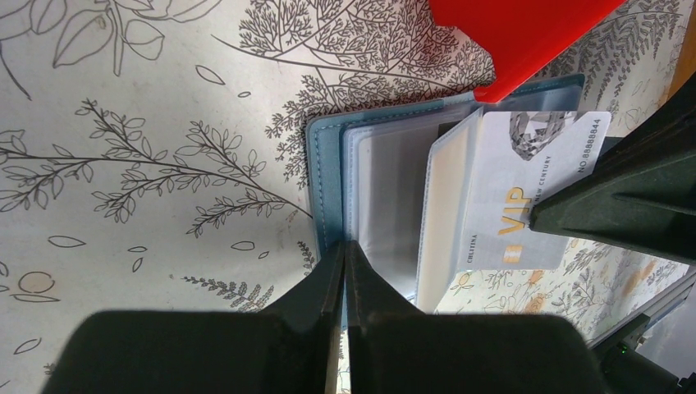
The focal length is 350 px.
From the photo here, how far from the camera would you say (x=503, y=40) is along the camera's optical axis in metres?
0.120

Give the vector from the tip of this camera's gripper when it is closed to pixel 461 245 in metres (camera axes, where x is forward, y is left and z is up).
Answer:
(0.028, -0.058, -0.004)

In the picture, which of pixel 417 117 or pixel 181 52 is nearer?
pixel 181 52

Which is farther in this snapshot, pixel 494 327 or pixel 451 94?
pixel 451 94

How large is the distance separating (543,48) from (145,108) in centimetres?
12.5

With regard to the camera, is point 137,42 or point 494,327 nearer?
point 494,327

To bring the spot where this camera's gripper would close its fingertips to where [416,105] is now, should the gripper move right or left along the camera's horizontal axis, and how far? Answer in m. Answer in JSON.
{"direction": "right", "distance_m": 0.028}

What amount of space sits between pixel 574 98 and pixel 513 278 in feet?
0.428

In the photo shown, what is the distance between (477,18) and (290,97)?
0.071m

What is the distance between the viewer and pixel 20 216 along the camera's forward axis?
9.2 cm

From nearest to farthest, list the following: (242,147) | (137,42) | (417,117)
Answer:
(137,42) < (242,147) < (417,117)

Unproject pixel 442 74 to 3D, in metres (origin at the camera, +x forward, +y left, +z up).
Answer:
(0.149, -0.039, 0.053)

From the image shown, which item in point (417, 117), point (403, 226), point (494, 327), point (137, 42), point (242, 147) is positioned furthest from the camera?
point (403, 226)

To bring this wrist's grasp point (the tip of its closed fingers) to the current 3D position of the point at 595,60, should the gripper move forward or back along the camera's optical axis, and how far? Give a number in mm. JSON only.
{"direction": "forward", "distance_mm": 56}

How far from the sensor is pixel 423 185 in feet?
0.499

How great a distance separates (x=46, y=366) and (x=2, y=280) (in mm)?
33

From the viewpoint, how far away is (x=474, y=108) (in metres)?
0.149

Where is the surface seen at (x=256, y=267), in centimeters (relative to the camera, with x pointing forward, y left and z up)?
(13.5, 3.6, -2.5)

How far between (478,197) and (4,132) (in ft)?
0.541

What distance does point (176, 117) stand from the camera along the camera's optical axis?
102 mm

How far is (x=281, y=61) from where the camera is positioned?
0.368 feet

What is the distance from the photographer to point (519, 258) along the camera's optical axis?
0.602 ft

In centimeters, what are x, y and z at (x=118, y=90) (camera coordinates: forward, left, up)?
(9.3, 6.2, 2.9)

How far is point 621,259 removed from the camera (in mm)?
365

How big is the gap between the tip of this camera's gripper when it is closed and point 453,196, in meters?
0.051

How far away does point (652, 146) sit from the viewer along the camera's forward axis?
0.491ft

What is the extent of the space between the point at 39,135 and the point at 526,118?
0.165 metres
